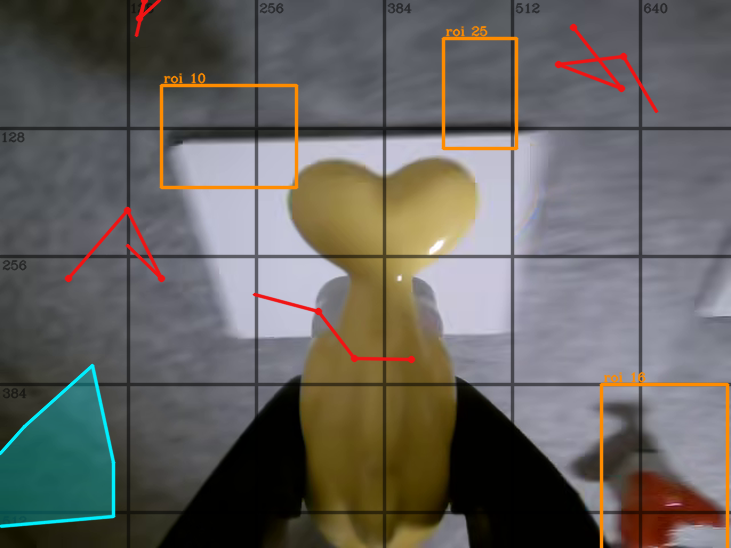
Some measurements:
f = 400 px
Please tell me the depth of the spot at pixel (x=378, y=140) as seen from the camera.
0.222 m.
